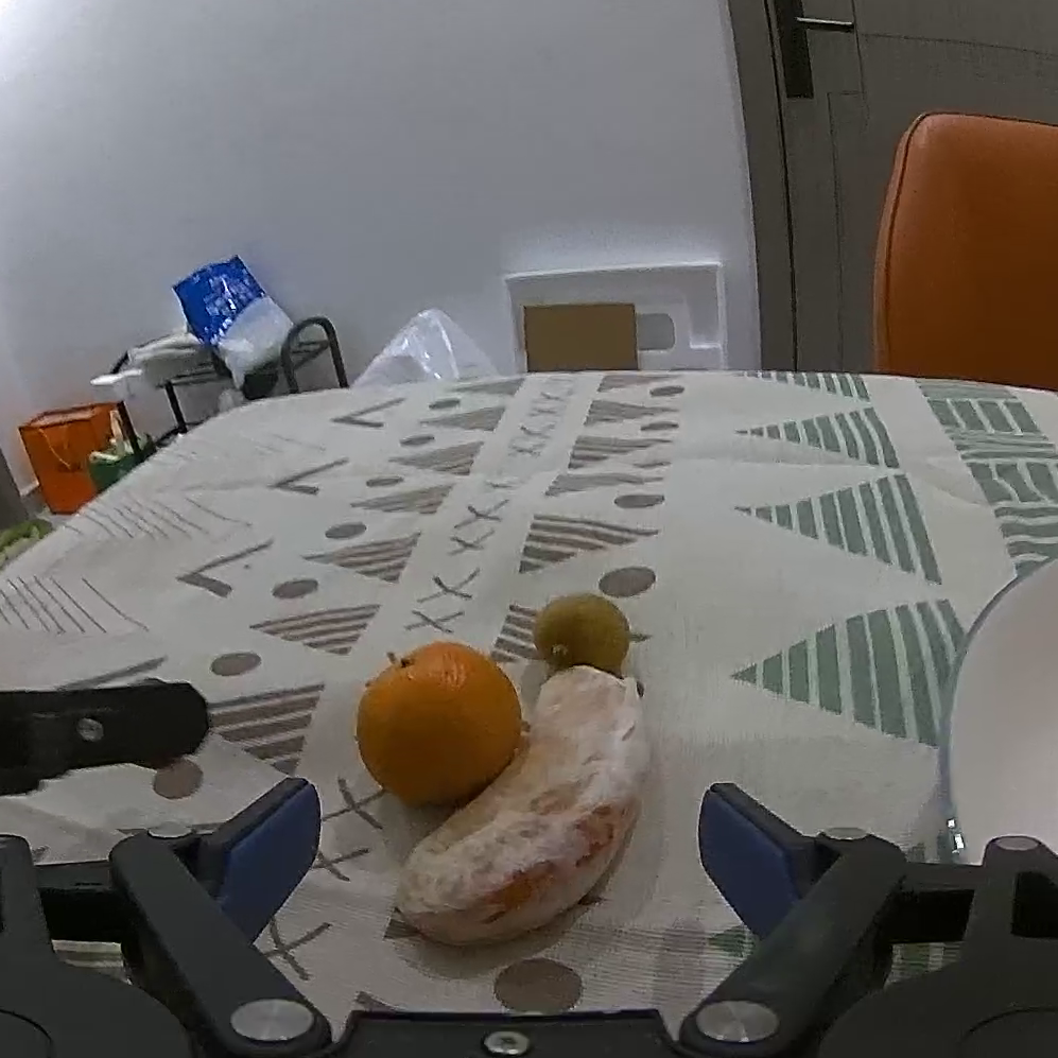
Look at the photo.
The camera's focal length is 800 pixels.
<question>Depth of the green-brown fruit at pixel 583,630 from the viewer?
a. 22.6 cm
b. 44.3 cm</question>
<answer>a</answer>
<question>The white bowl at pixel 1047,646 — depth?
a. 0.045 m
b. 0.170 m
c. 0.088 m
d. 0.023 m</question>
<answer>b</answer>
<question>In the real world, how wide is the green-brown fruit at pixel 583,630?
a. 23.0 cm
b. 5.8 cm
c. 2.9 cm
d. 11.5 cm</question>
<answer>c</answer>
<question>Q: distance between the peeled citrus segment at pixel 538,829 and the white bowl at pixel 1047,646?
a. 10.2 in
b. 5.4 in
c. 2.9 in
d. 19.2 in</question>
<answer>b</answer>
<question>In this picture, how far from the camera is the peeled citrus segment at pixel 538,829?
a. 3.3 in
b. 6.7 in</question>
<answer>b</answer>
